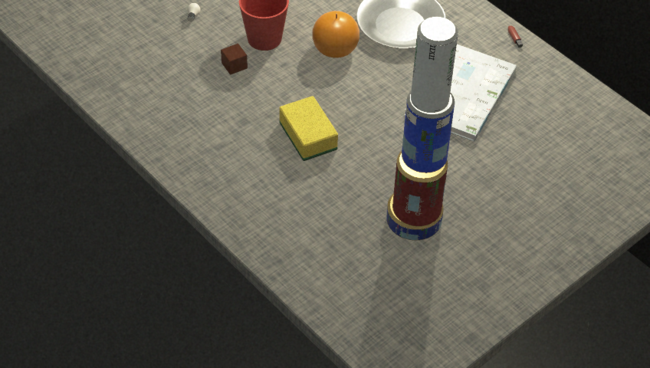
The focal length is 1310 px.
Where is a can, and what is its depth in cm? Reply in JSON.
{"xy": [418, 194], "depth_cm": 188.6}
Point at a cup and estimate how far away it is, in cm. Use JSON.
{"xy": [264, 22], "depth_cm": 217.0}
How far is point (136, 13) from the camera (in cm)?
228.8
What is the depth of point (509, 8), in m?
2.852
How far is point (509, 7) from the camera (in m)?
2.851
